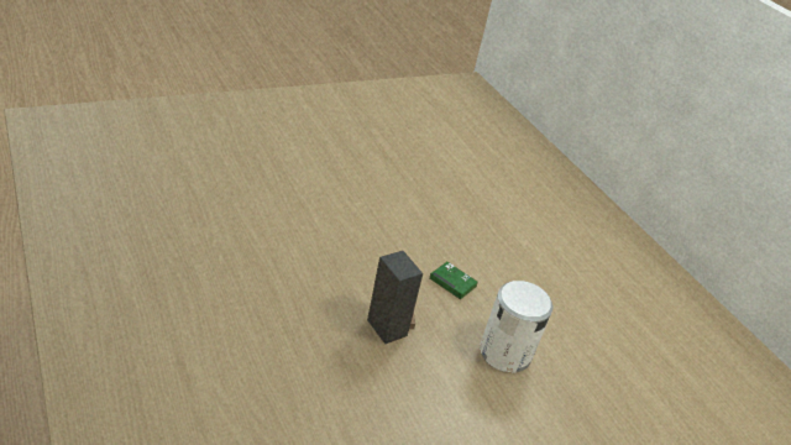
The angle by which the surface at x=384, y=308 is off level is 90°.
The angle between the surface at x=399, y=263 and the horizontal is 0°.
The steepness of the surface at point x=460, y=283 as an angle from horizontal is 1°.
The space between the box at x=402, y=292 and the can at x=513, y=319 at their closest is 0.10 m.
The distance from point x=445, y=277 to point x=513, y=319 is 0.19 m.
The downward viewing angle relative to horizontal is 38°.
